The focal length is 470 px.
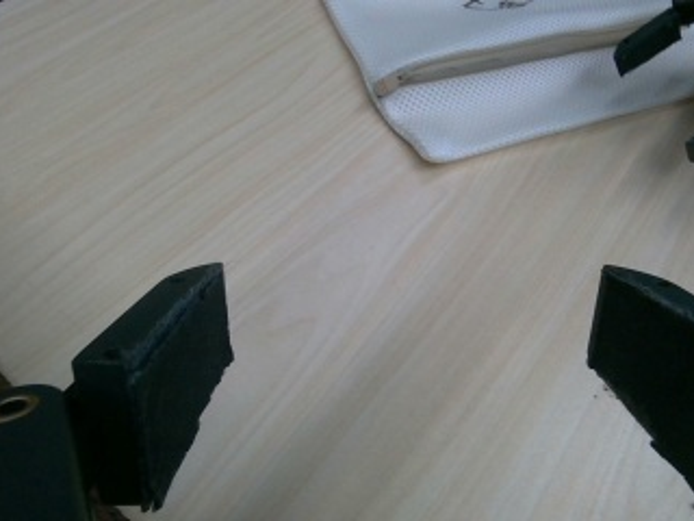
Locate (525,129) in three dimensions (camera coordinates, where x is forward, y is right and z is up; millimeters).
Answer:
(305, 118, 87)

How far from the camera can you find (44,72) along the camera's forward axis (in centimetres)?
33.6

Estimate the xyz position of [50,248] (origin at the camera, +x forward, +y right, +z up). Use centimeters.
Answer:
(26.2, -16.0, 0.6)

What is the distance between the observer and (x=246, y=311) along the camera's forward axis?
243 millimetres

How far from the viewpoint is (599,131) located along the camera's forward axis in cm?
31.2

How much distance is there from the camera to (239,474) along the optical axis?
204 mm

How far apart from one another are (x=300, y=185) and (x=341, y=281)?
7.0cm

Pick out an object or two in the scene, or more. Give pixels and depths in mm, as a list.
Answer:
- bag (515, 87): 324 mm

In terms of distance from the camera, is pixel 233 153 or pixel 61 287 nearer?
pixel 61 287

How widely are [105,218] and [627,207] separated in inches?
12.16

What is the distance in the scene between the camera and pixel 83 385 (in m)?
0.066

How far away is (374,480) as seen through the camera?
203mm

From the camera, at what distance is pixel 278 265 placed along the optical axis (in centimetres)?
25.7

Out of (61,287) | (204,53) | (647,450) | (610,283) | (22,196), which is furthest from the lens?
(204,53)

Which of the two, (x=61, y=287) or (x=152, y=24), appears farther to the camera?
(x=152, y=24)

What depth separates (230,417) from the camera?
0.709 feet

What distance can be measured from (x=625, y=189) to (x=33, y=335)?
1.121ft

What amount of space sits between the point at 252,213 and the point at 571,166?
0.202 metres
